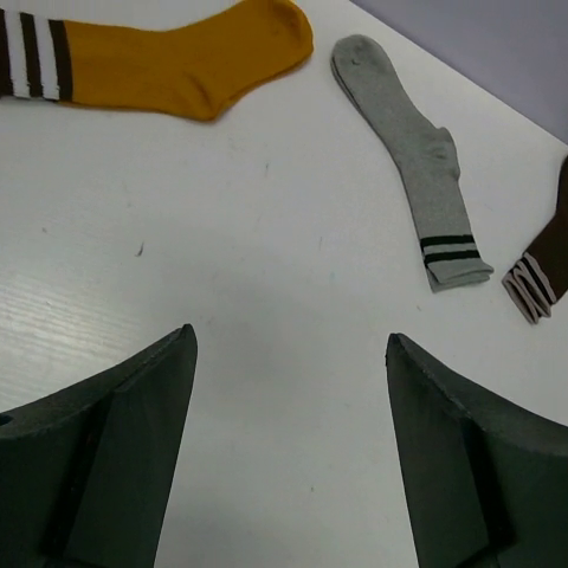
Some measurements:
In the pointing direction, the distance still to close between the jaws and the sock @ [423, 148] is 0.38m.
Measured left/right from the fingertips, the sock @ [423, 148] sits 0.13m right.
